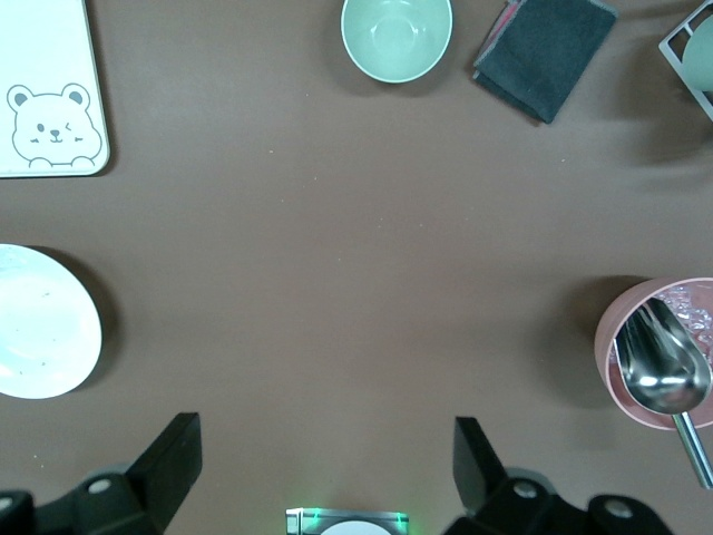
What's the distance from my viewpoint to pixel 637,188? 0.556 metres.
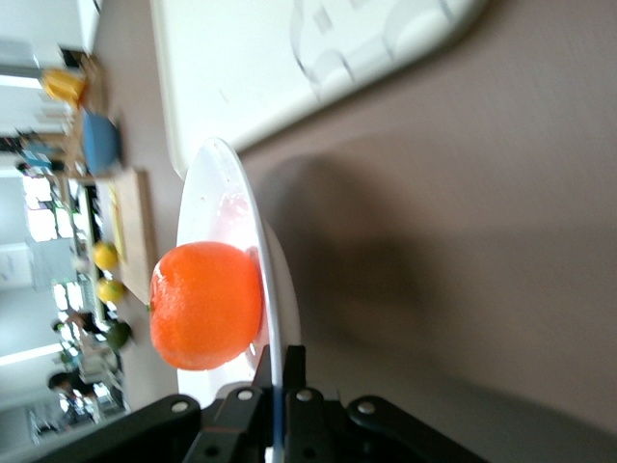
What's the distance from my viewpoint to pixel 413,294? 0.171 metres.
